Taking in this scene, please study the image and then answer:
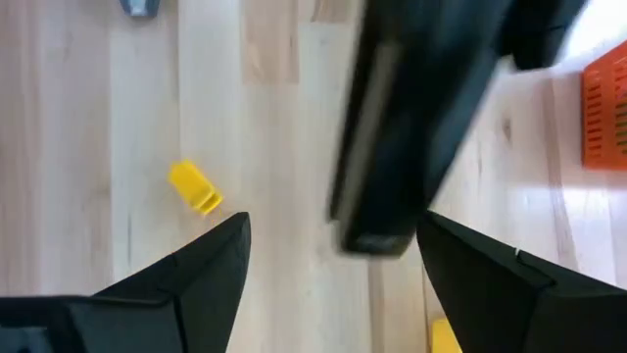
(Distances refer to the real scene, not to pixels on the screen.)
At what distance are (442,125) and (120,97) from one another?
22.1cm

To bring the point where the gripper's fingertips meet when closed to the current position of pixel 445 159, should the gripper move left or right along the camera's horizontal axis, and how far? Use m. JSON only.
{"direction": "right", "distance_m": 0.027}

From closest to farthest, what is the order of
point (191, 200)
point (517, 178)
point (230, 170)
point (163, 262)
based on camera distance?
point (163, 262)
point (191, 200)
point (230, 170)
point (517, 178)

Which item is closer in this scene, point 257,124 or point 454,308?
point 454,308

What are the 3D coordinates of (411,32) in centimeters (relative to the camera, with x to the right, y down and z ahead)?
(2.3, -3.2, 7.1)

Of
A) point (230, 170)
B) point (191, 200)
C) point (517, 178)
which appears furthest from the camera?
point (517, 178)

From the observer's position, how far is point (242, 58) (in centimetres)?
23.5

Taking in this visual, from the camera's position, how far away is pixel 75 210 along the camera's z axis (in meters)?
0.21

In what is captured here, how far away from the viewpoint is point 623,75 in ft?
0.77

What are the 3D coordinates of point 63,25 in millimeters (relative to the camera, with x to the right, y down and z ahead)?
(-172, -105, 218)

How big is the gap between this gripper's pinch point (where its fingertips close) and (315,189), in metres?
0.13

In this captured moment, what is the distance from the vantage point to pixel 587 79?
268 millimetres

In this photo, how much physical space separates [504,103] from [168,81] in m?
0.27

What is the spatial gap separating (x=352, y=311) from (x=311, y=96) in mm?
162

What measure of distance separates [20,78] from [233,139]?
0.15 m

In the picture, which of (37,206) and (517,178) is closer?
(37,206)

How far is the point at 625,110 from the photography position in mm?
233

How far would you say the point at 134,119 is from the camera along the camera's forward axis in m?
0.22

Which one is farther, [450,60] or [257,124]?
[257,124]

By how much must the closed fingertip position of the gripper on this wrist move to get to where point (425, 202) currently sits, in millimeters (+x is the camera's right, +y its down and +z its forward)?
(25, -10, -11)

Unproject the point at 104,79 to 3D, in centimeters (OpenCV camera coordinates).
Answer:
(-14.4, -6.7, 22.0)

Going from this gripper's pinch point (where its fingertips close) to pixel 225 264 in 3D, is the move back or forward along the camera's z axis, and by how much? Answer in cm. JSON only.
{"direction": "back", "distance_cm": 2.9}

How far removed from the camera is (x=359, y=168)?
94 mm

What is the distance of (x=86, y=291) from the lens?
21.0 cm

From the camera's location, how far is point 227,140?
0.23 metres

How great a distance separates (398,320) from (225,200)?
15.6 cm

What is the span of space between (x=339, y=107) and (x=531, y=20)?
0.585ft
